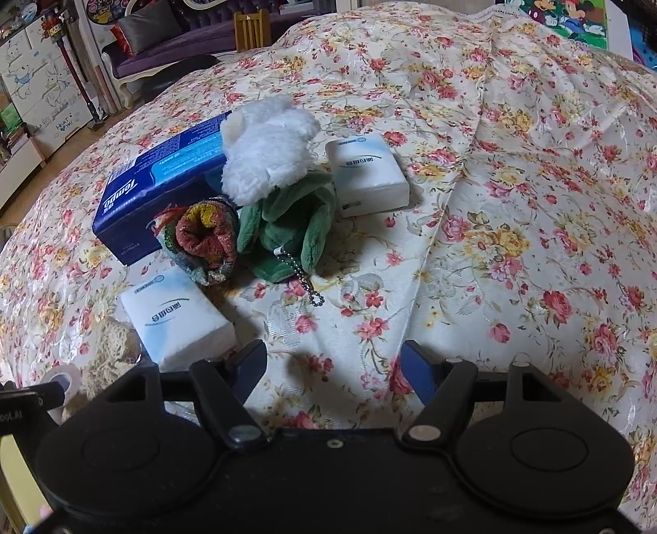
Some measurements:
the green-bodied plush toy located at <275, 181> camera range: 5.3 in.
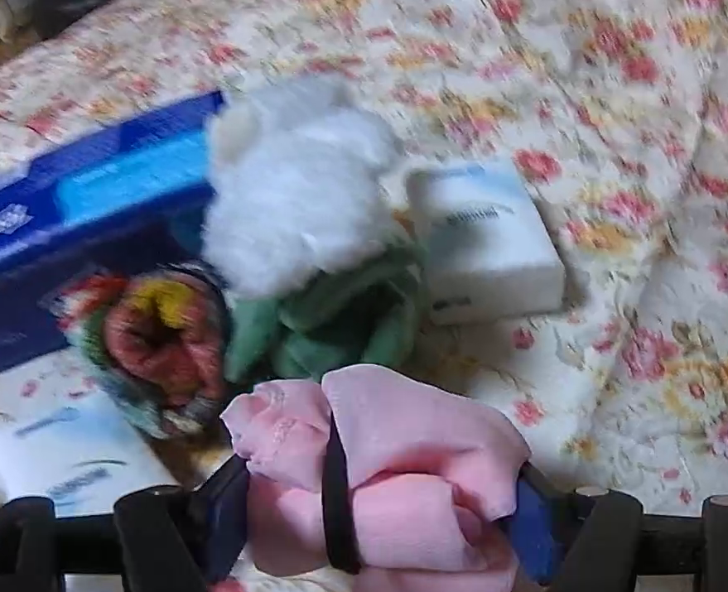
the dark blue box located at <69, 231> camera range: 8.9 in.
